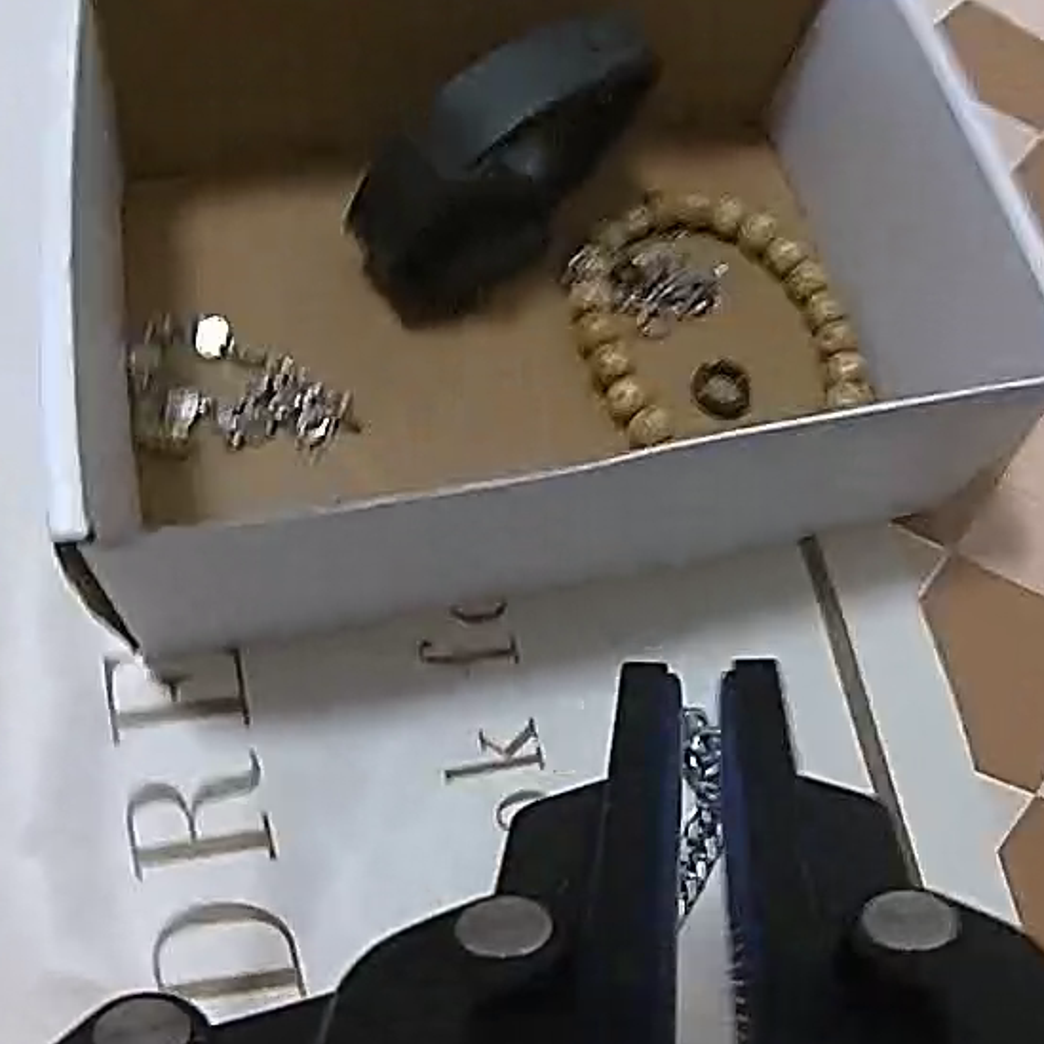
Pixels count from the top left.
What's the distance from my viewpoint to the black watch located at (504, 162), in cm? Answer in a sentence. Along the camera's viewing axis, the black watch located at (504, 162) is 23.2 cm out.
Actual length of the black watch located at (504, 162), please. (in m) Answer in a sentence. Lengthwise, the black watch located at (504, 162) comes in at around 0.079 m.
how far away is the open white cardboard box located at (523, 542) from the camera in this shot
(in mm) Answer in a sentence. Looking through the camera, the open white cardboard box located at (523, 542) is about 200 mm away.
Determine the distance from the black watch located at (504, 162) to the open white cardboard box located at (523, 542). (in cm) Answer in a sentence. Going straight from the black watch located at (504, 162) to the open white cardboard box located at (523, 542) covers 8.0 cm.
